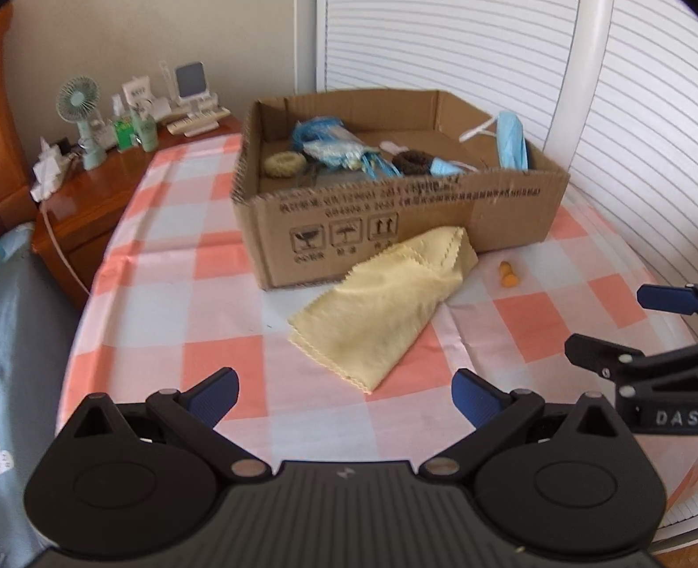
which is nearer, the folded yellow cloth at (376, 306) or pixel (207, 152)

folded yellow cloth at (376, 306)

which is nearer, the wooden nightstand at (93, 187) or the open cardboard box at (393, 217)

open cardboard box

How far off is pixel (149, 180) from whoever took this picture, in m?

0.344

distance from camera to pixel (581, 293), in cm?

23.6

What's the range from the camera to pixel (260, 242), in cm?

19.5

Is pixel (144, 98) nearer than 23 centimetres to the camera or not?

No.

